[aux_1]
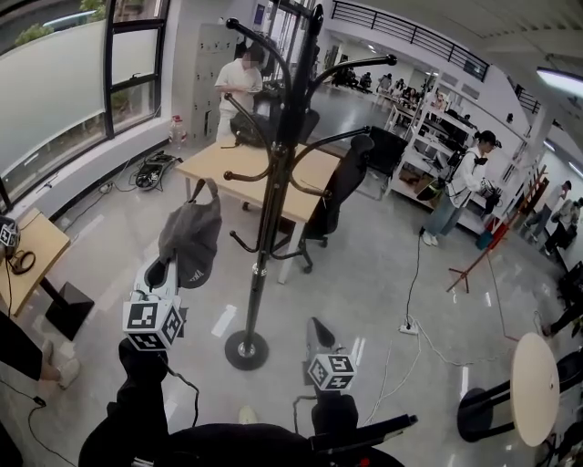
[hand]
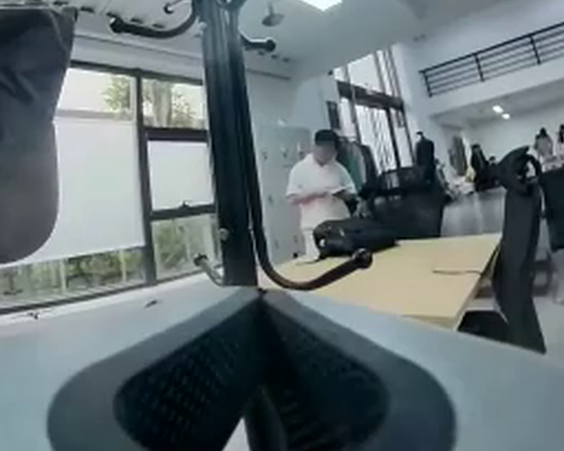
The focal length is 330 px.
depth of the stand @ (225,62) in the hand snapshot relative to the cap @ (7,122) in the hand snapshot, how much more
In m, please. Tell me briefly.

It's 0.08 metres farther away.

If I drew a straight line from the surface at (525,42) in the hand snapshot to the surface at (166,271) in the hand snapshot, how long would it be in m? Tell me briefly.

Roughly 5.54 metres in a straight line.

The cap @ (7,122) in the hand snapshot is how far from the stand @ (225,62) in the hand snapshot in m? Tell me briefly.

I'd say 0.24 metres.

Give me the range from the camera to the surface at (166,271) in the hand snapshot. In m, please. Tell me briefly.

3.38 metres from the camera.

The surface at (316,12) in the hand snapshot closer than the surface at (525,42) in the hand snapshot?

yep

